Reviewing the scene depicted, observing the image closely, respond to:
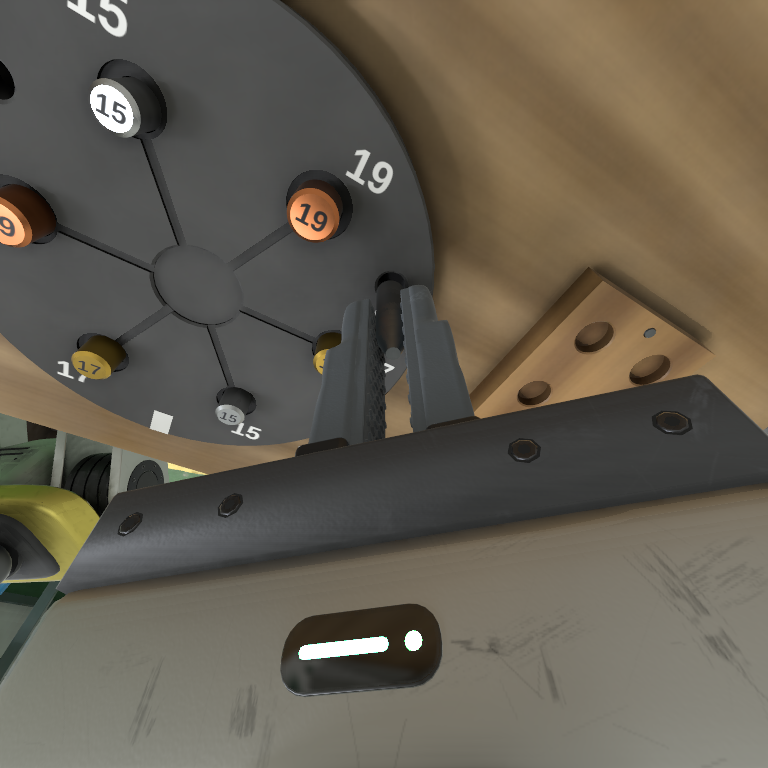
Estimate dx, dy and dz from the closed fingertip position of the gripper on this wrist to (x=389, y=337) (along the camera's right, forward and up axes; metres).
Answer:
(-0.001, -0.020, -0.011)

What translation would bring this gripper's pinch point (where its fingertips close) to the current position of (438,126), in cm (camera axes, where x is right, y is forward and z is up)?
(1.9, 0.3, 7.6)

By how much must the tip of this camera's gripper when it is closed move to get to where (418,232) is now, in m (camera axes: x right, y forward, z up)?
(0.011, 0.005, 0.034)

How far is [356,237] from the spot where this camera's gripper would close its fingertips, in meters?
0.036

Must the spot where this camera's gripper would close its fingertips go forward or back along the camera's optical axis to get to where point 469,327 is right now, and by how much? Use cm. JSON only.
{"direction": "forward", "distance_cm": 6.2}

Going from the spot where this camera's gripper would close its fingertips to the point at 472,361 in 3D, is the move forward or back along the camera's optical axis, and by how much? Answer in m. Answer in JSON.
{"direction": "forward", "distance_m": 0.077}

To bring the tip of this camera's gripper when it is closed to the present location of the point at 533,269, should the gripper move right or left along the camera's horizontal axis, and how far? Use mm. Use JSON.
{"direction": "right", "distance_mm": 72}

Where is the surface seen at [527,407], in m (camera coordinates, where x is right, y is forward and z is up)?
(0.086, 0.229, -0.014)

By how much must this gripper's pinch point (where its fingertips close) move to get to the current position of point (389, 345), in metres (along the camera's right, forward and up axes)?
(-0.001, -0.022, -0.014)

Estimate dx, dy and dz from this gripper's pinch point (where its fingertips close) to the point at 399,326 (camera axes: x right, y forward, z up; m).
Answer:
(0.002, -0.017, -0.007)

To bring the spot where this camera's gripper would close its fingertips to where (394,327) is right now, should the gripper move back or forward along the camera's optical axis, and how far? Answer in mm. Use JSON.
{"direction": "back", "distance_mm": 18}

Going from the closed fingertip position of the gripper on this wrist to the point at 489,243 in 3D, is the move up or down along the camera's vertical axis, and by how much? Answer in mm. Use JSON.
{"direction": "up", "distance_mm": 40}

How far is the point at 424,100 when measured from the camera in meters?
0.148

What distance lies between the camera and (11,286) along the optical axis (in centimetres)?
16.9

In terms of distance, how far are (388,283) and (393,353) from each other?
1.68 inches

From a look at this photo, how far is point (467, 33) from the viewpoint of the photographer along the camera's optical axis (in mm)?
136

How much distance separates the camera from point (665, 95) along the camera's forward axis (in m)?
0.147

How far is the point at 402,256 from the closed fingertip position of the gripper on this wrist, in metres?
0.029
